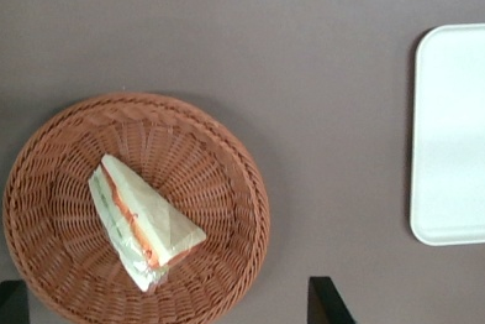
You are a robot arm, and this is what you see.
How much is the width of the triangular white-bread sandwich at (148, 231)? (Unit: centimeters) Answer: Around 7.4 centimeters
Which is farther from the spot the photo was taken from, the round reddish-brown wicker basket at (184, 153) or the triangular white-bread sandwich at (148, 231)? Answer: The round reddish-brown wicker basket
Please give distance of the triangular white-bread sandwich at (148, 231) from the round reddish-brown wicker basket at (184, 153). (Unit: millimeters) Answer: Around 109 millimeters
